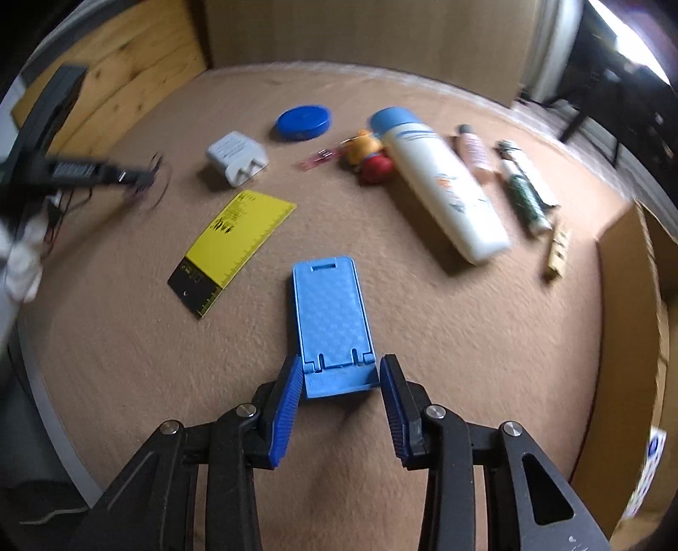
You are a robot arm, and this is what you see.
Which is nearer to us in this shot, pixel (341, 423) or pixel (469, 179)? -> pixel (341, 423)
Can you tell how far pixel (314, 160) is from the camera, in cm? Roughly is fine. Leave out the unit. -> 20
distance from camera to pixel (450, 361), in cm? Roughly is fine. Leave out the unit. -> 14
